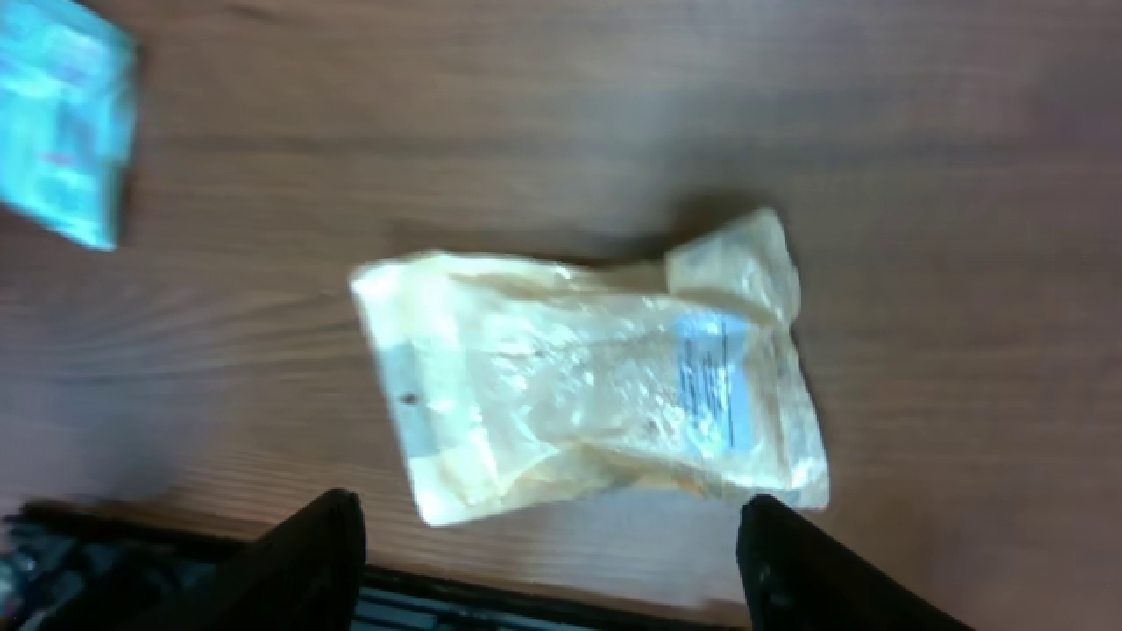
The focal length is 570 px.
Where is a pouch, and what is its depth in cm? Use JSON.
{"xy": [596, 412], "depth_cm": 28.2}
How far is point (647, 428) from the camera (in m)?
0.28
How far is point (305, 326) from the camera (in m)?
0.36
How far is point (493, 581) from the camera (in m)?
0.39
